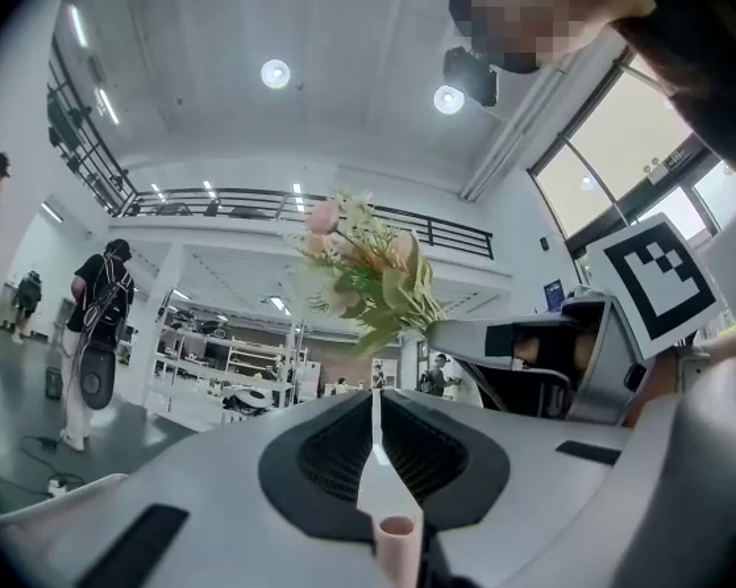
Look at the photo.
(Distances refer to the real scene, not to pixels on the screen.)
Prompt: Compute the norm of the vector from point (499,290) to point (289,225). Round it. Don't use digits.
Response: Three hundred thirty-six centimetres.

Prompt: Compute the norm of the vector from point (389,124) to point (262,146). Round it. Don't use digits.
Response: Two hundred seventy-two centimetres.

Prompt: Compute the norm of the vector from point (207,207) to point (206,249). Round it. Don't use digits.
Response: One hundred fifteen centimetres.

Prompt: How far back from the lens is point (207,207)? Round it. Don't use digits.
Response: Two hundred eighty-eight centimetres.

Prompt: Depth estimate for point (478,303), please. Round it. Don't use digits.
Response: Three hundred sixty-three centimetres.

Prompt: Quick one: point (499,290) nearer the lens than point (206,249)?
Response: No.

